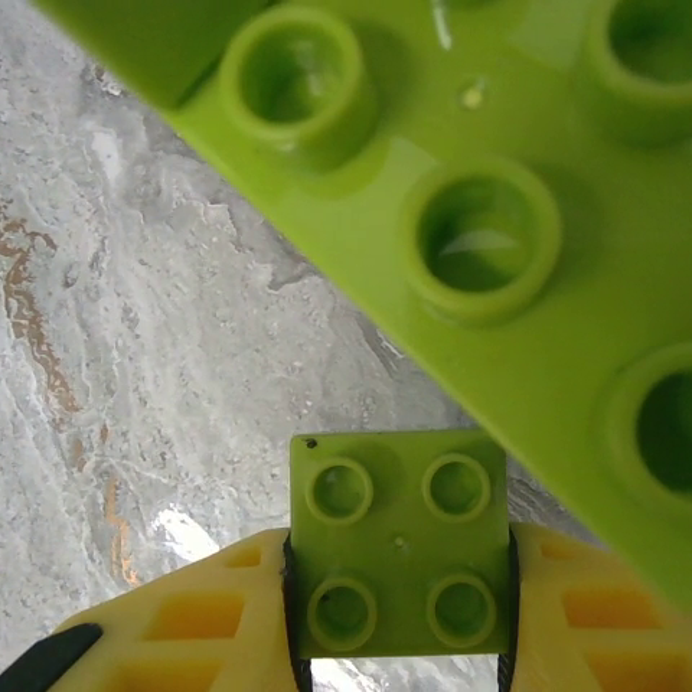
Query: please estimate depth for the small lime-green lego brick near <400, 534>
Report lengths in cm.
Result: 7.9 cm
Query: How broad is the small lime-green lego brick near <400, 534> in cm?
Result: 3.1 cm
